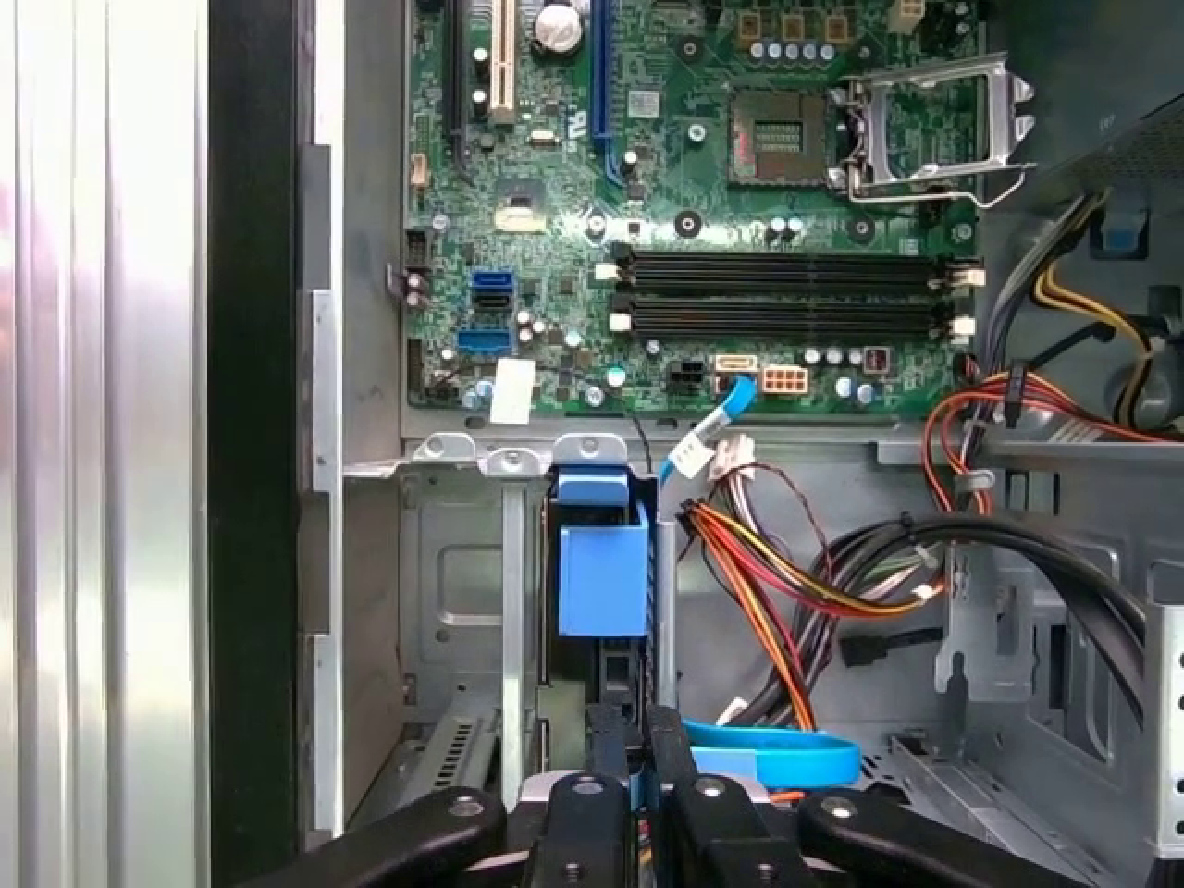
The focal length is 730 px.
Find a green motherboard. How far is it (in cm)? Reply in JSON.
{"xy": [622, 195], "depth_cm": 30.9}
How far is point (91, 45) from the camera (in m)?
0.320
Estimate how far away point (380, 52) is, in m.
0.277
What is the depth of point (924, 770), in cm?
28.7
